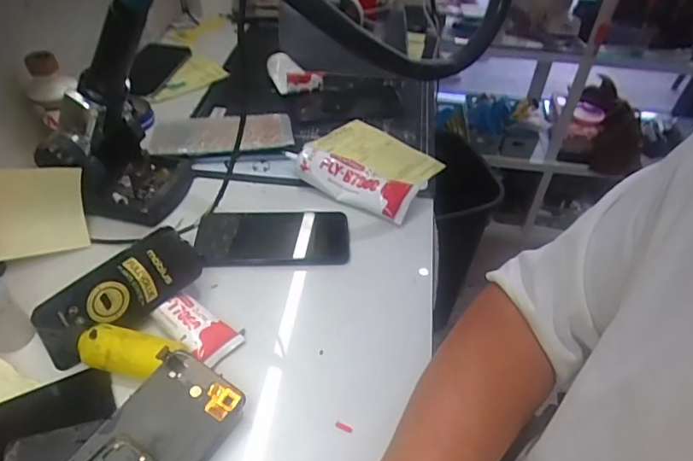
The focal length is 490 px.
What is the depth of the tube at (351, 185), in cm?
56.6
